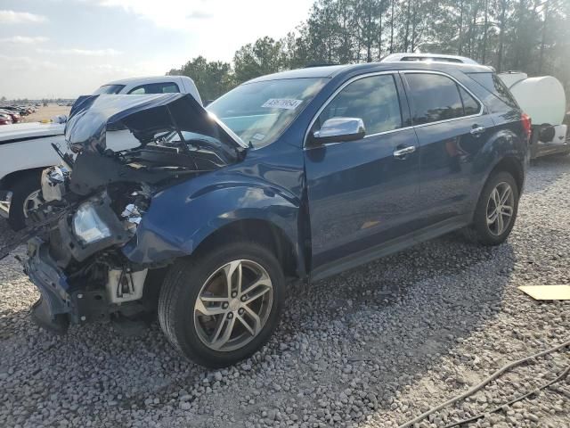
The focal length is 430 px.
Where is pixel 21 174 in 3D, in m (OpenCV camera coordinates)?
(-3.26, -0.49, 5.37)

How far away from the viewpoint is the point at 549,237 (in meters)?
4.86

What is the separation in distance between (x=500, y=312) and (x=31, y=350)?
3446mm

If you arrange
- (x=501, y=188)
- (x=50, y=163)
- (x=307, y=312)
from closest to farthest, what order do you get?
1. (x=307, y=312)
2. (x=501, y=188)
3. (x=50, y=163)

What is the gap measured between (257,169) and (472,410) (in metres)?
1.85

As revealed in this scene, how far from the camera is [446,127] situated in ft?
12.5

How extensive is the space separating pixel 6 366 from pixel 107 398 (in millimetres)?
853

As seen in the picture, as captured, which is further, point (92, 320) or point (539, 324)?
point (539, 324)

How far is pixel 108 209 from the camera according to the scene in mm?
2514

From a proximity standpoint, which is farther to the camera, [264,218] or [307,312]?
[307,312]

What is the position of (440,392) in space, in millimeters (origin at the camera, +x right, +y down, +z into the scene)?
(903, 1038, 2518)

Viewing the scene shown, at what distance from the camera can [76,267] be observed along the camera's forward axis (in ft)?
8.43

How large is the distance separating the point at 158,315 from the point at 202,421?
649 millimetres

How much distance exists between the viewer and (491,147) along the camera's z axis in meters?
4.15

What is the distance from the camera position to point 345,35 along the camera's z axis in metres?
42.2

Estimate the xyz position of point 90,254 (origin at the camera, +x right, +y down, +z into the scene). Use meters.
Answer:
(-1.07, 0.22, 2.37)

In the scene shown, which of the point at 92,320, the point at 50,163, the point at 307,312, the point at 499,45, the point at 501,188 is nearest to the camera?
the point at 92,320

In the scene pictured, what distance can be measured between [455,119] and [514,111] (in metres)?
1.02

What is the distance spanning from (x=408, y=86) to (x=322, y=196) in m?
1.37

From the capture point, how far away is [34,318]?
2.81m

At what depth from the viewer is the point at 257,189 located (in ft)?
8.88

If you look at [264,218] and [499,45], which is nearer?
[264,218]

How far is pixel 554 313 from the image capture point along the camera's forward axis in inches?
130
